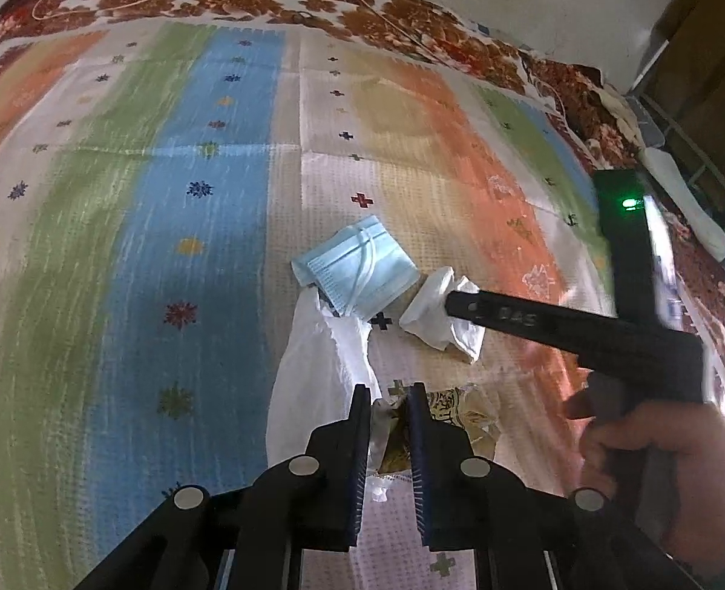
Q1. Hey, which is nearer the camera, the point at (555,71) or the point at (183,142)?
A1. The point at (183,142) is closer.

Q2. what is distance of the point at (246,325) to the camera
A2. About 0.236 m from the camera.

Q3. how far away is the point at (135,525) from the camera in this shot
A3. Maybe 0.144 m.

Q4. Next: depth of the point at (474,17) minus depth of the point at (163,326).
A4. 0.615 m behind.

